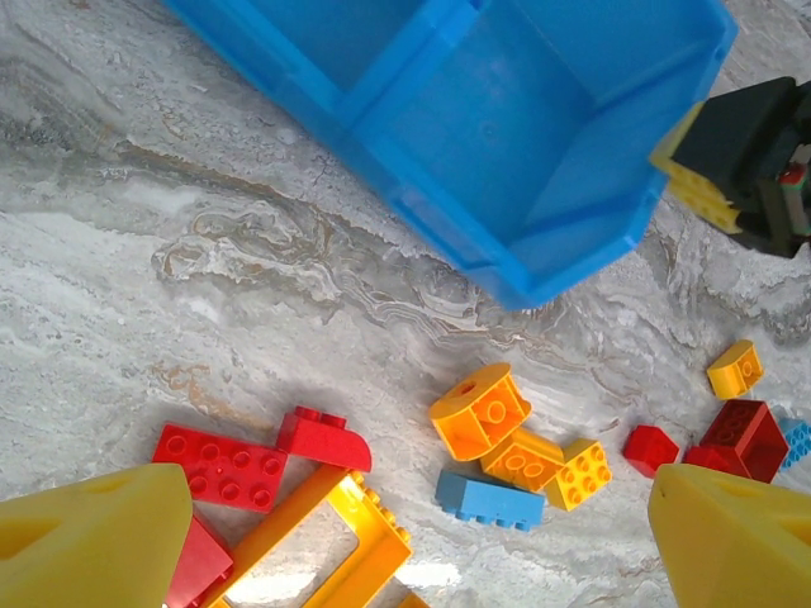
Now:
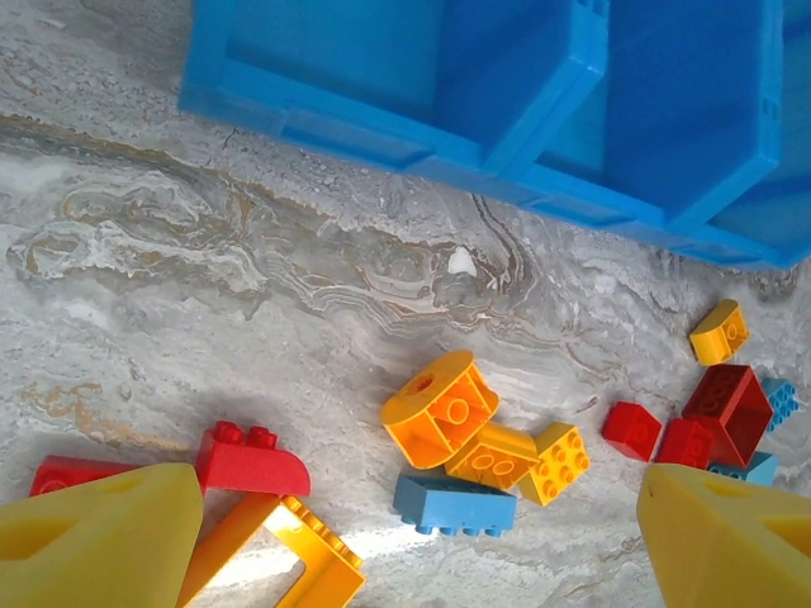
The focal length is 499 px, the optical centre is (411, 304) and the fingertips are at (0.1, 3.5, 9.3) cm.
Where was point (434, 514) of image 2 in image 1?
[472, 502]
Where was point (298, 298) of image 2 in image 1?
[365, 309]
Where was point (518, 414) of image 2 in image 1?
[547, 428]
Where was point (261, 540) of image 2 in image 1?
[323, 513]
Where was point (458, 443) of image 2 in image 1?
[495, 440]
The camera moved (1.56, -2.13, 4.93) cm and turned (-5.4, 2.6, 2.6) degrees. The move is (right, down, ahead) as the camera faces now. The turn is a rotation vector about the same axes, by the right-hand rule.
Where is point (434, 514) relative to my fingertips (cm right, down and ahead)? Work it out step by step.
Same point in image 1: (472, 502)
Lens distortion: small
Corrected for the turn = (472, 502) rotated by (5.4, -2.6, -2.6) degrees = (455, 446)
Disparity in y = 446 - 514 = -68 px
Pixels from centre = 446 - 304 = 142 px
Depth = (focal length × move down - pixels from centre × move ahead) / disparity = (499 × (-2.13) - 142 × 4.93) / (-68) = (-1062.87 - 700.06) / (-68) = -1762.93 / (-68) = 25.9 cm
Right of the camera = (x - centre x) × depth / focal length = (434 - 411) × 25.9 / 499 = 1.2 cm
Down from the camera = (y - centre y) × depth / focal length = (514 - 304) × 25.9 / 499 = 10.9 cm
Offset = (right, down, depth) - fingertips = (1.2, 10.9, 25.9) - (0.1, 3.5, 9.3) = (1.1, 7.4, 16.6) cm
Is that point where the fingertips would close? no
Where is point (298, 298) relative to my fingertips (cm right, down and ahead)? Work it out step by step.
Same point in image 1: (365, 309)
Lens distortion: small
Corrected for the turn = (365, 309) rotated by (5.4, -2.6, -2.6) degrees = (341, 264)
Disparity in x = 341 - 298 = 43 px
Pixels from centre = 341 - 411 = -70 px
Depth = (focal length × move right - pixels from centre × move ahead) / disparity = (499 × 1.56 - (-70) × 4.93) / 43 = (778.44 - (-345.1)) / 43 = 1123.54 / 43 = 26.1 cm
Right of the camera = (x - centre x) × depth / focal length = (298 - 411) × 26.1 / 499 = -5.9 cm
Down from the camera = (y - centre y) × depth / focal length = (298 - 304) × 26.1 / 499 = -0.3 cm
Offset = (right, down, depth) - fingertips = (-5.9, -0.3, 26.1) - (0.1, 3.5, 9.3) = (-6.0, -3.8, 16.8) cm
Is that point where the fingertips would close? no
